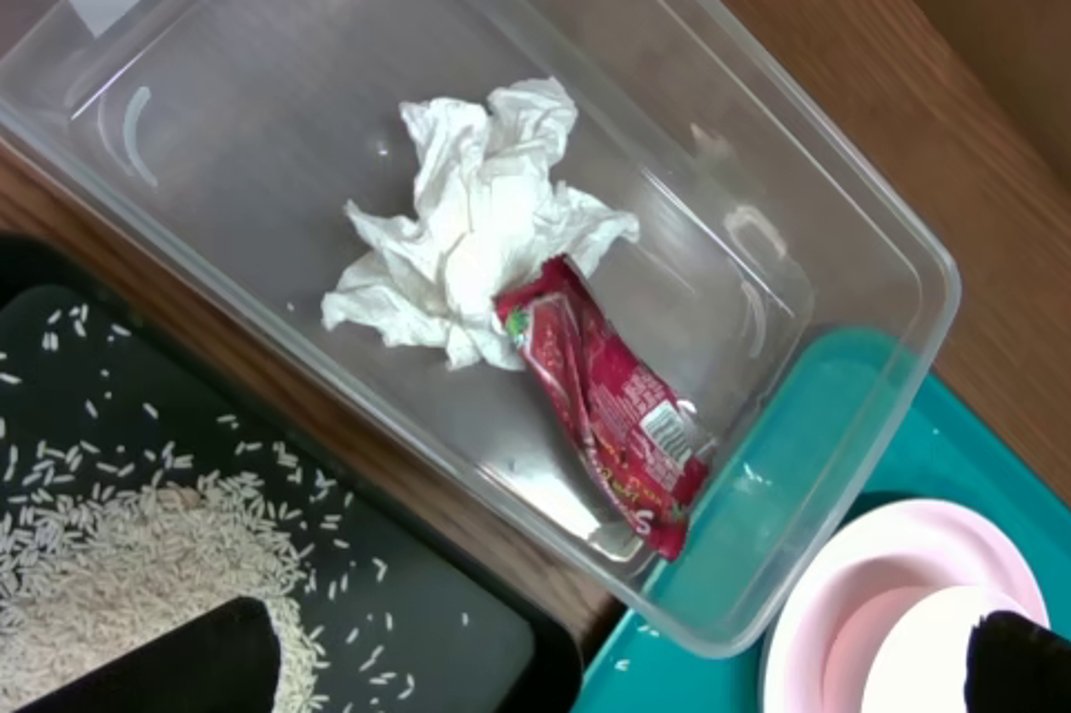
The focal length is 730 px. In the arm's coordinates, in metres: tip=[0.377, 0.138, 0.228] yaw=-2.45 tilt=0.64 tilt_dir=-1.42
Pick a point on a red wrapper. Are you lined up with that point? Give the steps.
Red wrapper: at (635, 437)
Where the gripper would land, going straight down: (427, 501)
Gap right in the picture ≈ 0.086 m
Gap up in the picture ≈ 0.029 m
Picture right, in the arm's axes = (cos(yaw), sin(yaw)) = (cos(-2.45), sin(-2.45)) = (-0.770, -0.638)
Picture up, in the arm's axes = (-sin(yaw), cos(yaw)) = (0.638, -0.770)
Move = gap right × picture right + gap up × picture up = 0.086 × (-0.770, -0.638) + 0.029 × (0.638, -0.770) = (-0.048, -0.077) m
New position = tip + move = (0.377, 0.138) + (-0.048, -0.077) = (0.329, 0.061) m
Length of the move = √((-0.048)² + (-0.077)²) = 0.091 m
Lined up (within 0.02 m)? 0.091 ≥ 0.02, so no
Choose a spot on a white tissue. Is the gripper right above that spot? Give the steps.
White tissue: at (502, 221)
Where the gripper would land, going straight down: (427, 501)
Gap right in the picture ≈ 0.019 m
Gap up in the picture ≈ 0.110 m
Picture right, in the arm's axes = (cos(yaw), sin(yaw)) = (cos(-2.45), sin(-2.45)) = (-0.770, -0.638)
Picture up, in the arm's axes = (-sin(yaw), cos(yaw)) = (0.638, -0.770)
Move = gap right × picture right + gap up × picture up = 0.019 × (-0.770, -0.638) + 0.110 × (0.638, -0.770) = (0.056, -0.097) m
New position = tip + move = (0.377, 0.138) + (0.056, -0.097) = (0.433, 0.041) m
Length of the move = √(0.056² + (-0.097)²) = 0.112 m
Lined up (within 0.02 m)? 0.112 ≥ 0.02, so no
